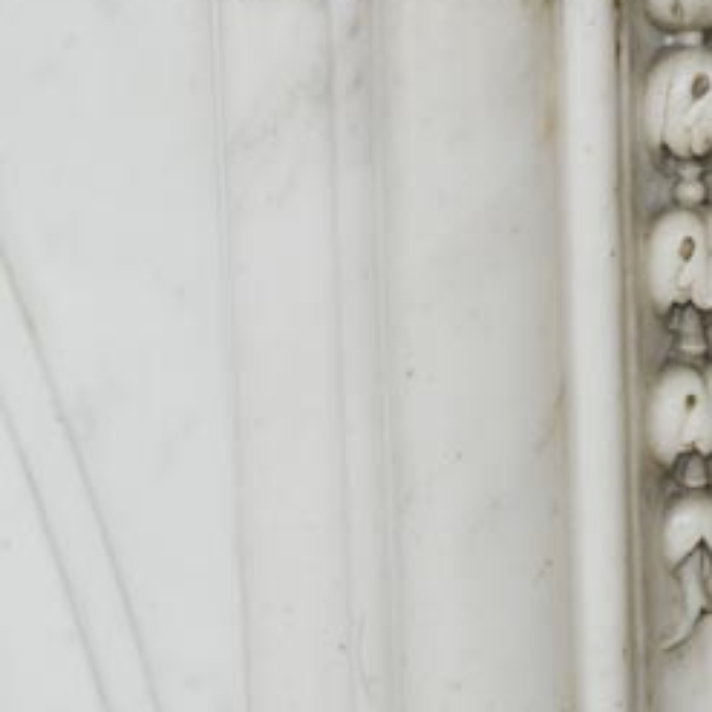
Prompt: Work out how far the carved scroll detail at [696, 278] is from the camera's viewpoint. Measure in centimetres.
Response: Maybe 101.7 cm.

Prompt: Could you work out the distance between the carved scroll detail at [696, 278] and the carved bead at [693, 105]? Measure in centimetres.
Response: Somewhere around 5.4 cm.

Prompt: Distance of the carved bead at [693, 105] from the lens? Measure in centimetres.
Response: Depth: 101.2 cm.

